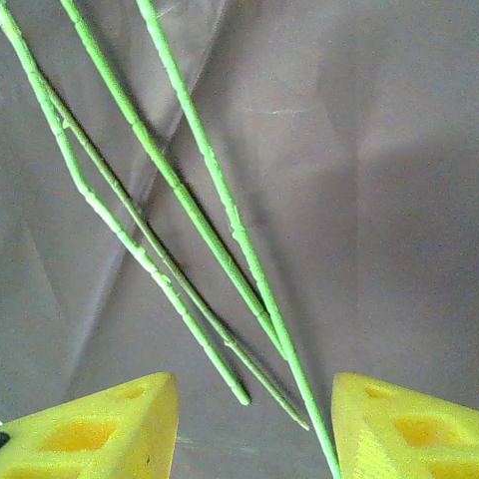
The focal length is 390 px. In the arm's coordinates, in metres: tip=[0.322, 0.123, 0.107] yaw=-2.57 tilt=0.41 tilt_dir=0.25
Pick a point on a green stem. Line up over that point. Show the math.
Green stem: at (194, 212)
Spot straight below the gripper: (334, 257)
Error right in the image: about -0.069 m
Error up in the image: about 0.016 m
Image right, in the arm's axes = (cos(yaw), sin(yaw)) = (cos(-2.57), sin(-2.57)) = (-0.841, -0.541)
Image up, in the arm's axes = (-sin(yaw), cos(yaw)) = (0.541, -0.841)
Move = error right * image right + error up * image up = -0.069 * (-0.841, -0.541) + 0.016 * (0.541, -0.841) = (0.067, 0.024) m
Goal = tip + move = (0.322, 0.123) + (0.067, 0.024) = (0.389, 0.147) m
Distance to move = sqrt(0.067^2 + 0.024^2) = 0.071 m
Lined up before the move (within 0.02 m)? 0.071 >= 0.02, so no
